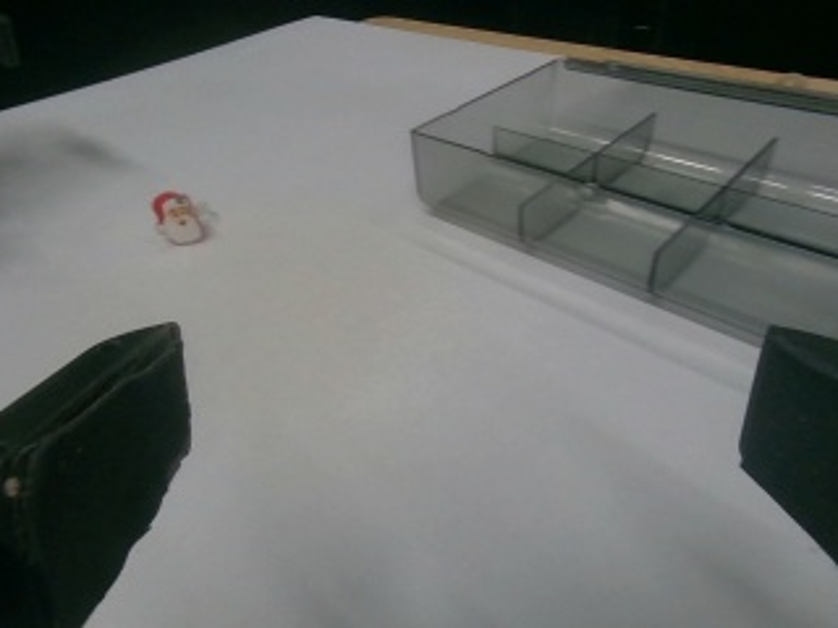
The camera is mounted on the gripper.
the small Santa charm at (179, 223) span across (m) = 0.021
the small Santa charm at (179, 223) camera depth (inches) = 11.1
